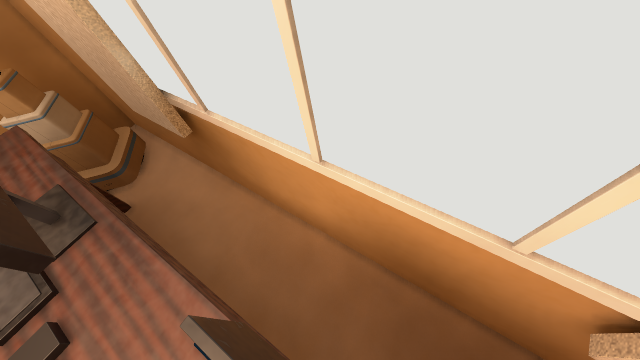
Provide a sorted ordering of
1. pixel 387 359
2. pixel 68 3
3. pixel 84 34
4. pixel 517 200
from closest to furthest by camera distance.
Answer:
pixel 517 200, pixel 68 3, pixel 84 34, pixel 387 359

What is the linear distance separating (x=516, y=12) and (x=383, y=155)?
33.9cm

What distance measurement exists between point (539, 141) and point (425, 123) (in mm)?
160

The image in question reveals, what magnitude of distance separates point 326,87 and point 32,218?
41.96 inches

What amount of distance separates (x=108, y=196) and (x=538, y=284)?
7.535ft

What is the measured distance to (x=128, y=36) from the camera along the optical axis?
0.86 meters

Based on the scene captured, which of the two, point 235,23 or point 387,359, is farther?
point 387,359

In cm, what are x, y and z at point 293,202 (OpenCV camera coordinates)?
(-15.3, 12.9, 138.9)

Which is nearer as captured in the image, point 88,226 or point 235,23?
point 235,23

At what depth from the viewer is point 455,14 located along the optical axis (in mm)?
291

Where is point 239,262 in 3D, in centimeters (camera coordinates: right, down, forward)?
(-49.5, 50.8, 148.5)

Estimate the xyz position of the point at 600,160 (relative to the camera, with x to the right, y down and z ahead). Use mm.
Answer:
(376, -26, 324)

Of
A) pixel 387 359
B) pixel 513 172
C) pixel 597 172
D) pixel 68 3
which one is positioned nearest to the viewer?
pixel 597 172

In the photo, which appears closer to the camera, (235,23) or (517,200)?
(517,200)

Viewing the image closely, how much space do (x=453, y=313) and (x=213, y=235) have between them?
1463 mm

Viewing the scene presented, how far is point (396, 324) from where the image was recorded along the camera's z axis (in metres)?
1.21

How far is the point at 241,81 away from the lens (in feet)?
2.20

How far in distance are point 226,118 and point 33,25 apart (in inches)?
75.48

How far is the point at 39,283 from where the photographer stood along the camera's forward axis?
2.378ft

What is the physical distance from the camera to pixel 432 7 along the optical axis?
29.9 centimetres

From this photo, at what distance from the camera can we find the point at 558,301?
0.67m

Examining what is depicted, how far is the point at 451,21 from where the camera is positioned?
299mm

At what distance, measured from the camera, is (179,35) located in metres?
0.67
